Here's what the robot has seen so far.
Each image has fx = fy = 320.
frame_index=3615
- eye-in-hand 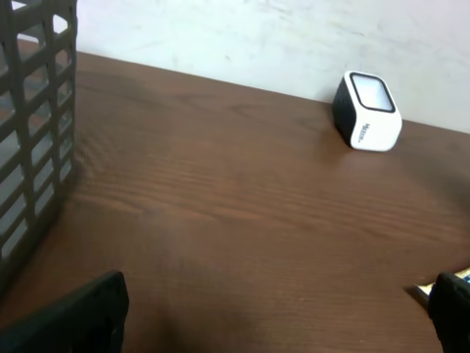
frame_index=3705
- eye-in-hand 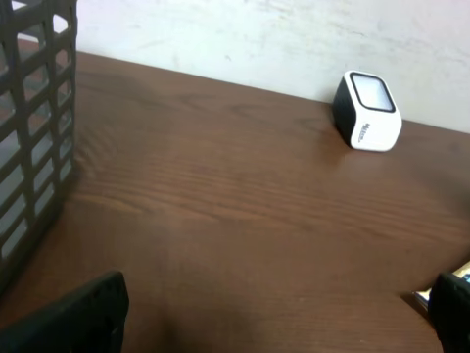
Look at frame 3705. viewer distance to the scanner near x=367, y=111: 49 centimeters
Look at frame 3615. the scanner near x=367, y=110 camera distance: 49 centimeters
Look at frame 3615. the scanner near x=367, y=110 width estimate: 11 centimeters
